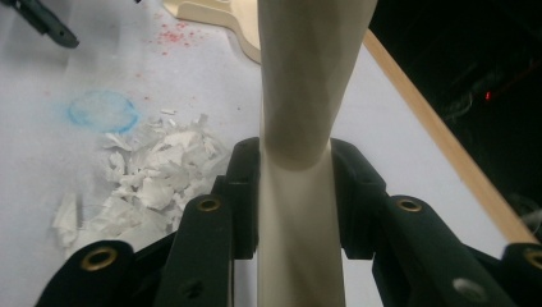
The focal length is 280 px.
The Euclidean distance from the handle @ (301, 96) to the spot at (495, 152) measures 176.7 centimeters.
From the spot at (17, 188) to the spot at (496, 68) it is 176.0 centimeters.
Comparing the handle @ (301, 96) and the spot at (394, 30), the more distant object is the spot at (394, 30).
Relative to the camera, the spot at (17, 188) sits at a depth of 16.6 centimeters.
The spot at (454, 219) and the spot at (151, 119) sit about 31.9 centimeters from each other.
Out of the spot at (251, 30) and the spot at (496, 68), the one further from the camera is the spot at (496, 68).
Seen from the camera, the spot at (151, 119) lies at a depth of 23.0 centimeters.
